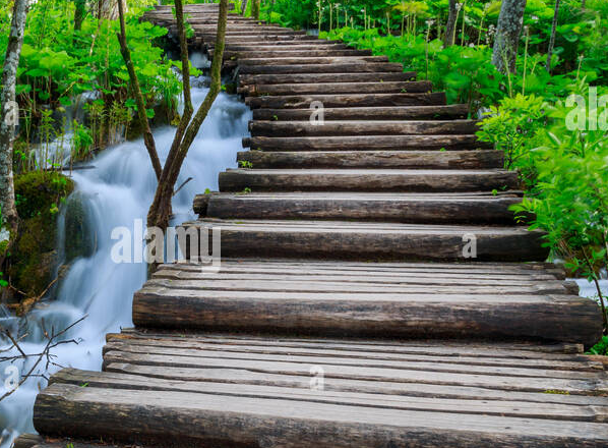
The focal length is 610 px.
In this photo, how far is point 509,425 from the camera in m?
3.00

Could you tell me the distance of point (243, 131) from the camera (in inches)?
347

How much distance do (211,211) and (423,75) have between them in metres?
4.30

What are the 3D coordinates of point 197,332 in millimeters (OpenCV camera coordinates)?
(-741, 753, 4135)

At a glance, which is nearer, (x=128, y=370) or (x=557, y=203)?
(x=128, y=370)

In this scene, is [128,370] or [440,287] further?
[440,287]

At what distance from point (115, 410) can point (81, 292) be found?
11.0 ft

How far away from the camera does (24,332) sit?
543 cm

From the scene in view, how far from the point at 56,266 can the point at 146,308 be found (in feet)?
8.19

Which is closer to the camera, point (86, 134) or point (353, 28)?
point (86, 134)

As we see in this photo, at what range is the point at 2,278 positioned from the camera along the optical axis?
5.61 meters

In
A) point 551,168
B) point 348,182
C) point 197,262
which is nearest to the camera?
point 551,168

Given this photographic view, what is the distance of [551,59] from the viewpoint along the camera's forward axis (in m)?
9.38

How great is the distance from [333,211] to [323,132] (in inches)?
73.9

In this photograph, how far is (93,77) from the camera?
7.41 metres

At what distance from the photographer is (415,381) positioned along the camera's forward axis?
3488 mm

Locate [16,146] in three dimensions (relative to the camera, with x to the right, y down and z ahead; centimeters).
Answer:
(-317, -88, 637)

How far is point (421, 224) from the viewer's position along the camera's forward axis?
582 cm

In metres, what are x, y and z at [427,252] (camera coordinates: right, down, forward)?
(0.94, 0.25, 5.27)

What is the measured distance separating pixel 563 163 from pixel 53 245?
15.2 ft

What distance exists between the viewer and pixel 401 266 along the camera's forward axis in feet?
16.7

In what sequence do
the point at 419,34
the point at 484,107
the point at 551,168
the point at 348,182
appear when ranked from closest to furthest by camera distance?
the point at 551,168 < the point at 348,182 < the point at 484,107 < the point at 419,34

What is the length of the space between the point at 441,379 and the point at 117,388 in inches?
70.3
